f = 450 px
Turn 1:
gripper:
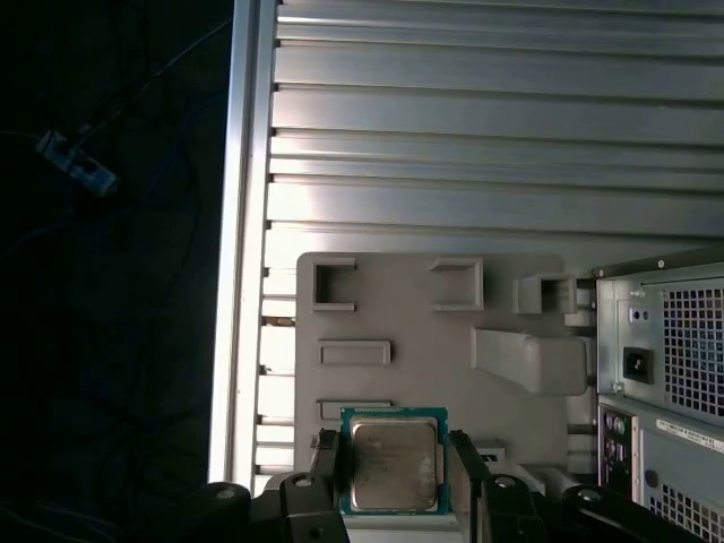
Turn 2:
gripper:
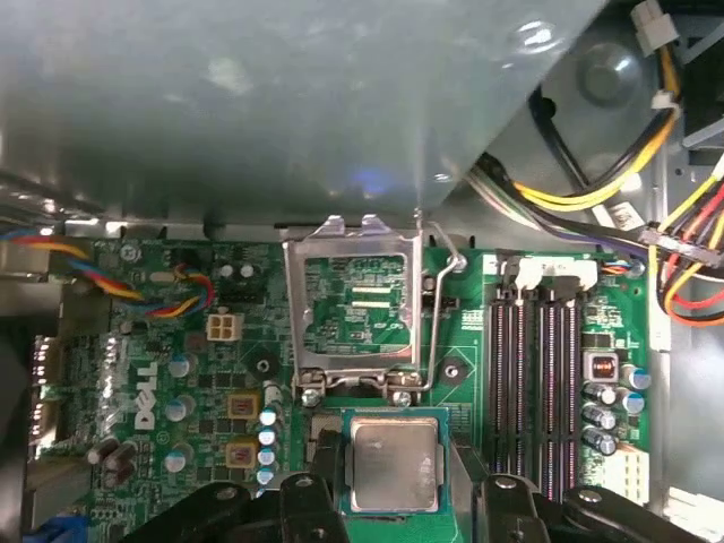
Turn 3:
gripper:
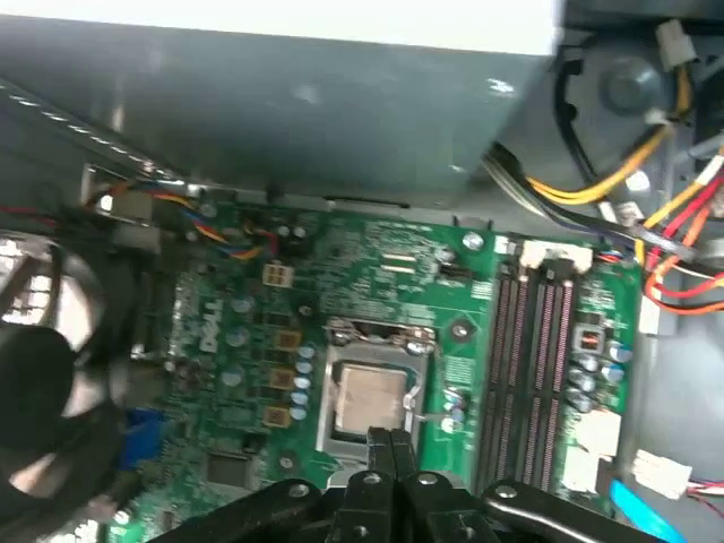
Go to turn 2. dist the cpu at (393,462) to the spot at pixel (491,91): 126 millimeters.
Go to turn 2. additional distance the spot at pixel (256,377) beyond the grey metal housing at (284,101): 103 millimeters.
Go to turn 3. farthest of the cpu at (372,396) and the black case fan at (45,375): The cpu.
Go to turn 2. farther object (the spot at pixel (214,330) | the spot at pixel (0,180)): The spot at pixel (214,330).
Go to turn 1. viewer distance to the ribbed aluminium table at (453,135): 381 millimeters.
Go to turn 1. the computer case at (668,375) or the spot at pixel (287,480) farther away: The computer case at (668,375).
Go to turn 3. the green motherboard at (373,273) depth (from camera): 219 millimeters.
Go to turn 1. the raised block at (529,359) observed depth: 224 millimeters.
